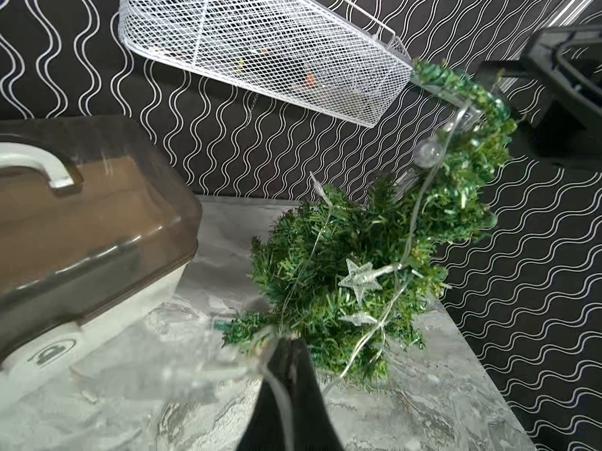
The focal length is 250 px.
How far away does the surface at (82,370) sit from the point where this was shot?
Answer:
It's about 12.4 inches away.
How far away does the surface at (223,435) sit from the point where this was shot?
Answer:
It's about 13.7 inches away.
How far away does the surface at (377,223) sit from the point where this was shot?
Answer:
It's about 9.1 inches away.
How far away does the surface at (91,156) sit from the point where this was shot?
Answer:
It's about 9.7 inches away.
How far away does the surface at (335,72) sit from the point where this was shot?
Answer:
It's about 13.2 inches away.
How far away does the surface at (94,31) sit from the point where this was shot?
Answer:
It's about 12.4 inches away.
